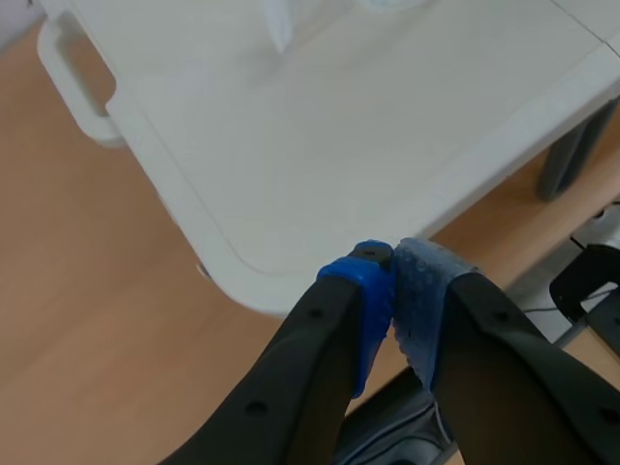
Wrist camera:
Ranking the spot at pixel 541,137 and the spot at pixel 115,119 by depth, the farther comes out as the spot at pixel 115,119.
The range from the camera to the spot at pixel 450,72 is 0.305 m.
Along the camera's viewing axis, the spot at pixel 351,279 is 0.107 m out.
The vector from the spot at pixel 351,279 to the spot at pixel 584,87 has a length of 0.245 m.
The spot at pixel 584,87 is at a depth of 0.276 m.
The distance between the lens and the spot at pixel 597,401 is 0.065 m.
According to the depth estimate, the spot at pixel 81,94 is 0.391 m from the camera.
